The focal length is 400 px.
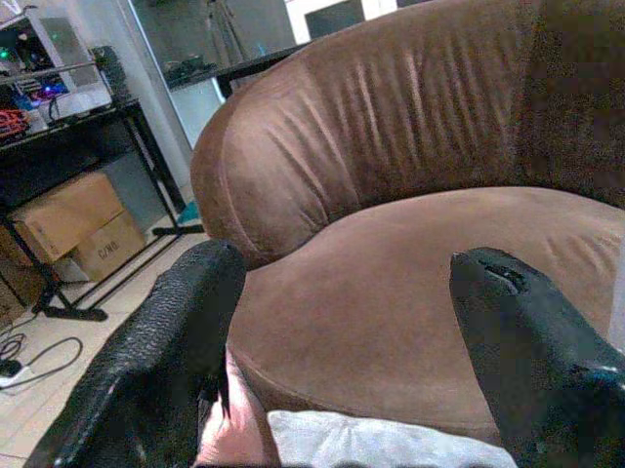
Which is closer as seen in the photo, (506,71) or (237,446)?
(237,446)

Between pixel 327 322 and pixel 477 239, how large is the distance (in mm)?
258

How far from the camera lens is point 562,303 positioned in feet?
0.230

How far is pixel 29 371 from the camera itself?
53.72 inches

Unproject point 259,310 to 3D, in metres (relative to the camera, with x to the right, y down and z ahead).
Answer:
(-0.092, 0.120, 0.635)

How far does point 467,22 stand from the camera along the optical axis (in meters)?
0.760

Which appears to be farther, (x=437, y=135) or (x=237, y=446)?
(x=437, y=135)

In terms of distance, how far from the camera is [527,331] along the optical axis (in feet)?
0.223

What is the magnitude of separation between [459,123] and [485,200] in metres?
0.165

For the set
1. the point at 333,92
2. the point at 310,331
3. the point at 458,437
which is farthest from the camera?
the point at 333,92

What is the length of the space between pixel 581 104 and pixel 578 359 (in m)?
0.723

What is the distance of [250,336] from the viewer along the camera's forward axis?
23.90 inches

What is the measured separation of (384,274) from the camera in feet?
1.896

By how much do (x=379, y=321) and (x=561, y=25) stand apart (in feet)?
1.900

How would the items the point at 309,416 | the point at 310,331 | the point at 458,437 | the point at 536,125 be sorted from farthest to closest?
the point at 536,125 > the point at 310,331 > the point at 309,416 > the point at 458,437

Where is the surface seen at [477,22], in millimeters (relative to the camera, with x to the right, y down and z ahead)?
(303, -404, 751)

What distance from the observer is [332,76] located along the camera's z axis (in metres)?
0.830

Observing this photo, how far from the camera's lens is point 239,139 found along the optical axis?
742 mm

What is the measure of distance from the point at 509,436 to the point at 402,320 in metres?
0.440

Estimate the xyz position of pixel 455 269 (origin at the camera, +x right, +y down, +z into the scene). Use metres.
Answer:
(0.035, 0.009, 0.102)

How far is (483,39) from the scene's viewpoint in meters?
0.742

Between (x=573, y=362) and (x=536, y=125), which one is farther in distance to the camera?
(x=536, y=125)

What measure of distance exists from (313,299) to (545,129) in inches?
19.86
